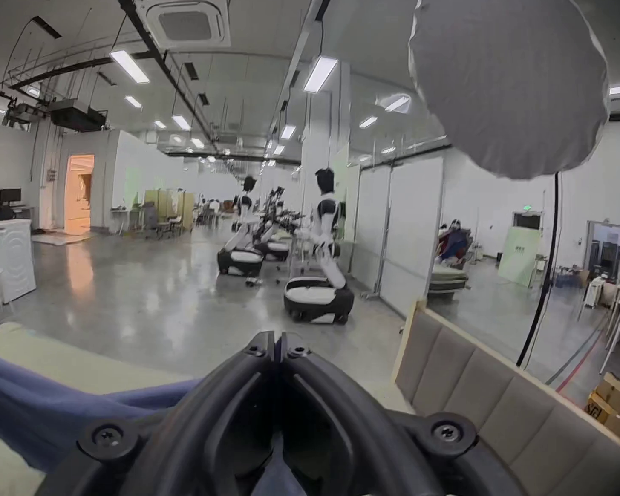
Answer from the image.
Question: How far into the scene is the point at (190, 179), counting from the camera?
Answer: around 7030 millimeters

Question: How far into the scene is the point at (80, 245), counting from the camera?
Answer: around 3797 millimeters

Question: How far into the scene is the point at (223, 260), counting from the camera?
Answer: around 3576 millimeters

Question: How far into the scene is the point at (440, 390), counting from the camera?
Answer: around 648 millimeters

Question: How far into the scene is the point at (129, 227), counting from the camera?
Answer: around 5928 millimeters

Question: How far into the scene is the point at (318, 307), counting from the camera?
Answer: around 2320 millimeters

